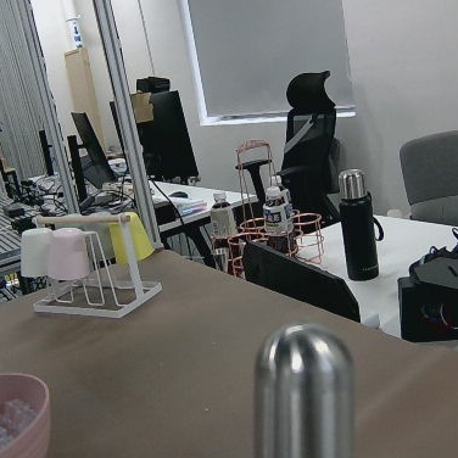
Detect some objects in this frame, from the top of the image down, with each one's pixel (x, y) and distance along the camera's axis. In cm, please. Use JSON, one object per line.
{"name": "clear plastic bottle", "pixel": [223, 224], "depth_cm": 135.5}
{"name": "clear plastic bottle", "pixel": [278, 225], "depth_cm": 132.1}
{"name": "black thermos bottle", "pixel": [361, 232], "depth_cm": 123.5}
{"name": "white cup", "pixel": [35, 241], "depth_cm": 106.5}
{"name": "copper wire basket", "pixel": [306, 245], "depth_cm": 151.9}
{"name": "yellow cup", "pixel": [143, 246], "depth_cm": 109.7}
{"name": "pink cup", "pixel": [68, 260], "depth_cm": 102.6}
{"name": "black computer monitor", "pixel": [263, 266], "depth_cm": 112.4}
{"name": "white cup rack", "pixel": [101, 289], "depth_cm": 107.0}

